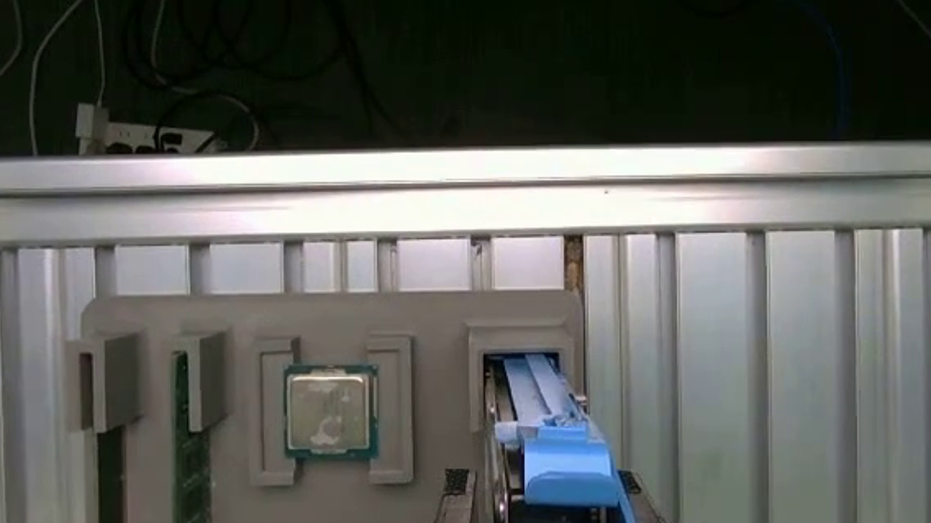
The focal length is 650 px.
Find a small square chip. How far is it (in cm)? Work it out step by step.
Position in the image: (331, 400)
Opposite edges: (286, 411), (374, 411)
Size in the image = 374 - 286 = 88 px
Physical size ~ 3.5 cm
Depth = focal length * physical size / size in the image = 650 * 3.5 / 88 = 25.9 cm
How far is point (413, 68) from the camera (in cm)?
108.8
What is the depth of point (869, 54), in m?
1.119
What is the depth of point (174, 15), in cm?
107.5
